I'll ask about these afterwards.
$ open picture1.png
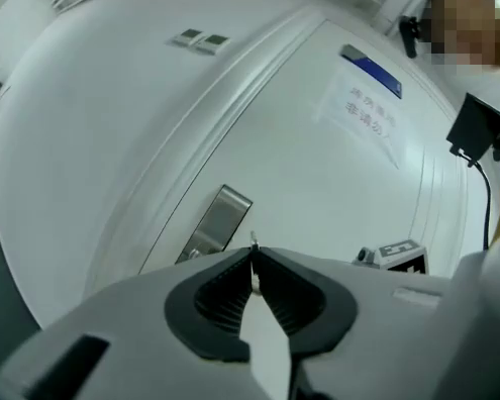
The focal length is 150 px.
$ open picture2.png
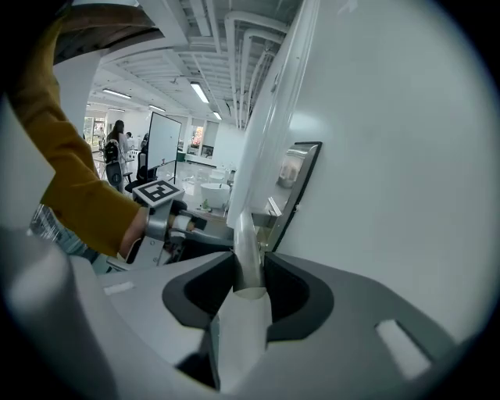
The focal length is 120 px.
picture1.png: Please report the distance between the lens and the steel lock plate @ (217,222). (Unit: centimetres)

28.8 cm

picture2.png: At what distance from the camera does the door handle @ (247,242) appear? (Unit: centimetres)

10.6 cm

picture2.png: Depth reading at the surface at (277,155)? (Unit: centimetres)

24.0 cm

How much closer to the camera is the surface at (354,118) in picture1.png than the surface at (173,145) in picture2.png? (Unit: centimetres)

175.4 cm

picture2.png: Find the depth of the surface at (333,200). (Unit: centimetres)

8.8 cm

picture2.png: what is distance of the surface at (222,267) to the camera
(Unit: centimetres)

7.9 cm

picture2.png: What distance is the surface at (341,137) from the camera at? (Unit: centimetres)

8.6 cm

